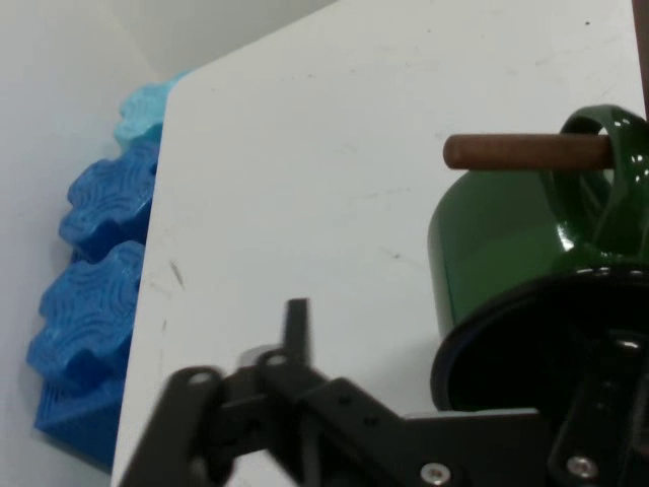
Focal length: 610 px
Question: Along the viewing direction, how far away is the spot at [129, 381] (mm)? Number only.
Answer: 408

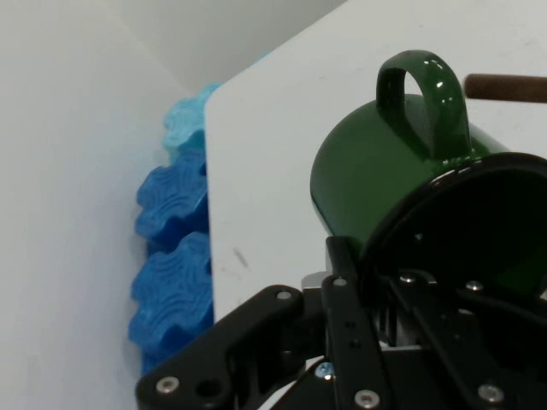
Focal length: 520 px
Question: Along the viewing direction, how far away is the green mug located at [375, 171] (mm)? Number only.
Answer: 186

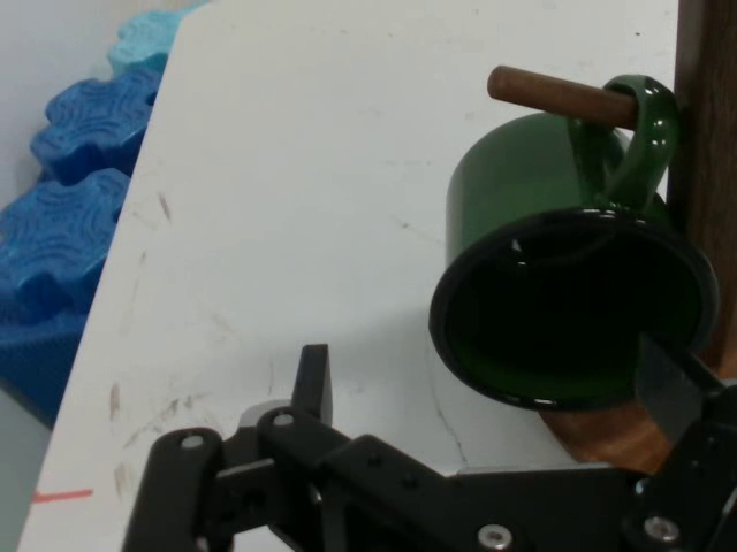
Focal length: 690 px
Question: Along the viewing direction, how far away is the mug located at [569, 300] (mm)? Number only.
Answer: 298

